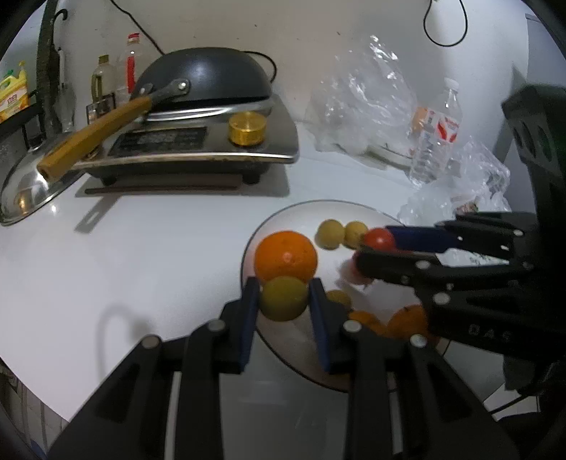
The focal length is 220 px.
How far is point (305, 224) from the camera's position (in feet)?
0.669

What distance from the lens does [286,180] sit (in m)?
0.305

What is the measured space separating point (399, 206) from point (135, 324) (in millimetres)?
348

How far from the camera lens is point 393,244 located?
0.463 feet

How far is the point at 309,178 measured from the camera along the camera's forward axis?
32.0 cm

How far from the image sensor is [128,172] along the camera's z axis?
227mm

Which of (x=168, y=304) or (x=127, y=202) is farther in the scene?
(x=127, y=202)

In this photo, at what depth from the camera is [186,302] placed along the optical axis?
150mm

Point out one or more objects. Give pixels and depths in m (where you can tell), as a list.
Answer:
- big orange (285,256): 0.139 m
- white plate (284,220): 0.192 m
- red tomato (380,239): 0.138 m
- water bottle (437,138)
- yellow-green fruit (284,298): 0.104 m
- steel lid (24,187)

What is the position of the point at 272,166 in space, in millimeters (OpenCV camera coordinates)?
(-16, -100, 334)

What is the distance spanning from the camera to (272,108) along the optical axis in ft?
1.073

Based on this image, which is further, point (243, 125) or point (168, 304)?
point (243, 125)

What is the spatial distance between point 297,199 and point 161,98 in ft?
0.807

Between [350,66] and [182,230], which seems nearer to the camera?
[182,230]

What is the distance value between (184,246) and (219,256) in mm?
37

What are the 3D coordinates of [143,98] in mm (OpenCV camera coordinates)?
(-189, -178, 213)

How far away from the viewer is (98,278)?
0.145 metres

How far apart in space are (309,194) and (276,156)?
8.5cm
